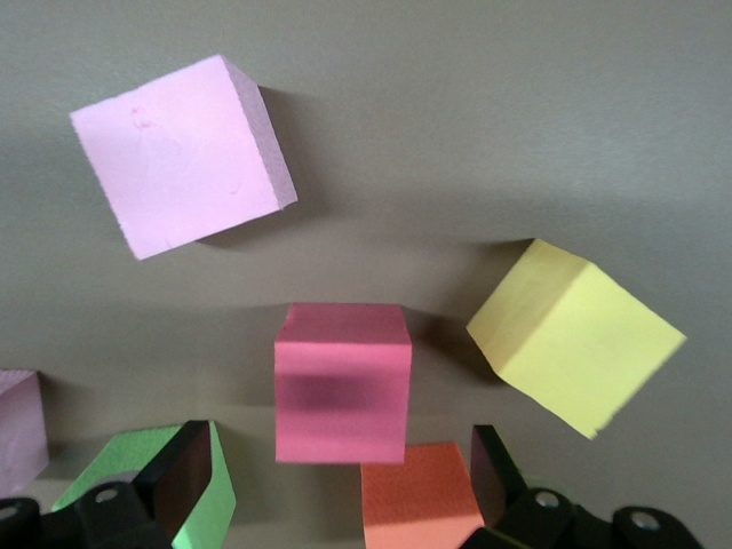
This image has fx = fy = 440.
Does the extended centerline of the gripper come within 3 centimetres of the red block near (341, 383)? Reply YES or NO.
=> YES
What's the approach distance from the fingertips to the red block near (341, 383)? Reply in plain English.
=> The approach depth from the fingertips to the red block near (341, 383) is about 1.3 inches.
